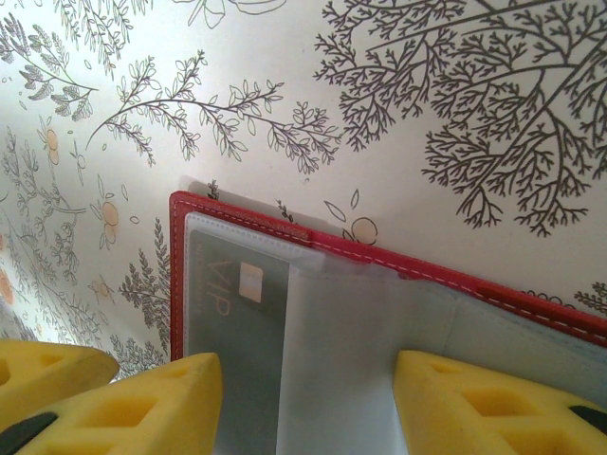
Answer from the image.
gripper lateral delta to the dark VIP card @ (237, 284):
left by 2.2 centimetres
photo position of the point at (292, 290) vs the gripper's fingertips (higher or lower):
higher
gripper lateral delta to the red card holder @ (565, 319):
right by 5.0 centimetres
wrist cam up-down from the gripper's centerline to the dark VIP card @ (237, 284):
up by 0.8 centimetres
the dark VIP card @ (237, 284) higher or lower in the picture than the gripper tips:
higher
